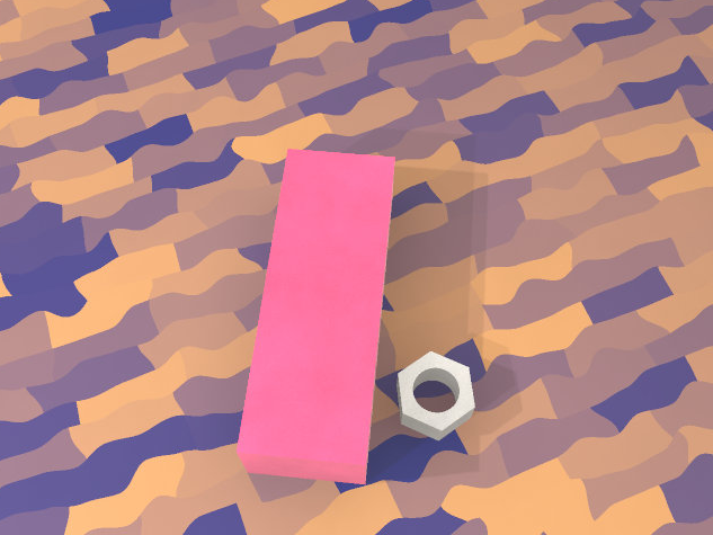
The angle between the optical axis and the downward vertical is 27°.
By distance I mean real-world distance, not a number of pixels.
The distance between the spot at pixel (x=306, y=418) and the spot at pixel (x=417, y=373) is 58 mm.
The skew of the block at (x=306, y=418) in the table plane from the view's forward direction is 6°.
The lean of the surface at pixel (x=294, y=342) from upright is 90°.
